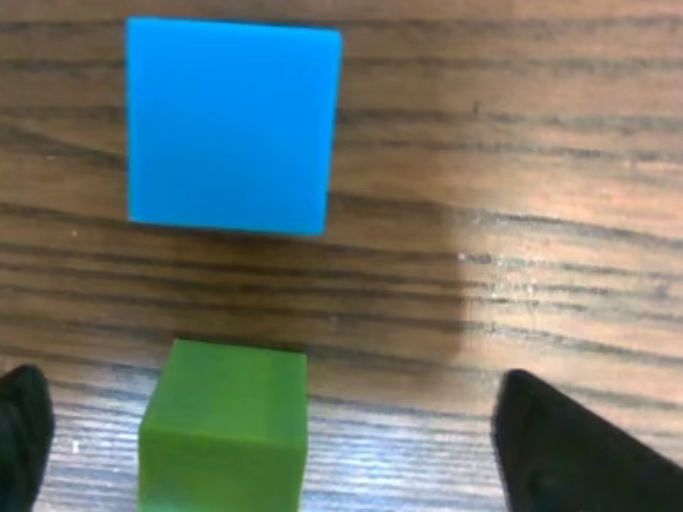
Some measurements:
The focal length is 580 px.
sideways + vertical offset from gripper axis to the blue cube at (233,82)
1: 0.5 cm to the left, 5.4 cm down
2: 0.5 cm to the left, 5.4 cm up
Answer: 2
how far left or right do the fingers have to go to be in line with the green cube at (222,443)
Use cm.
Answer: 0.7 cm to the left
